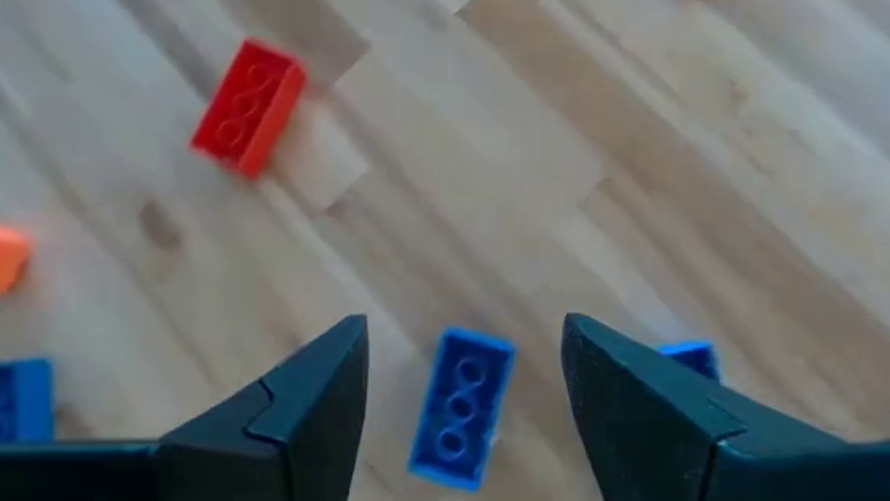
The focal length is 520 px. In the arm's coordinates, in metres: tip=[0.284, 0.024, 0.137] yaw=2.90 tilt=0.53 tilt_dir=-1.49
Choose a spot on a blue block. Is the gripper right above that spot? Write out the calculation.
Blue block: at (460, 406)
Spot straight below the gripper: (501, 327)
Error right in the picture ≈ -0.018 m
Error up in the picture ≈ -0.035 m
Picture right, in the arm's axes = (cos(yaw), sin(yaw)) = (cos(2.90), sin(2.90)) = (-0.971, 0.239)
Picture up, in the arm's axes = (-sin(yaw), cos(yaw)) = (-0.239, -0.971)
Move = error right × picture right + error up × picture up = -0.018 × (-0.971, 0.239) + (-0.035) × (-0.239, -0.971) = (0.026, 0.030) m
Target = tip + move = (0.284, 0.024) + (0.026, 0.030) = (0.310, 0.054) m
Length of the move = √(0.026² + 0.030²) = 0.040 m
Lined up (within 0.02 m)? 0.040 ≥ 0.02, so no
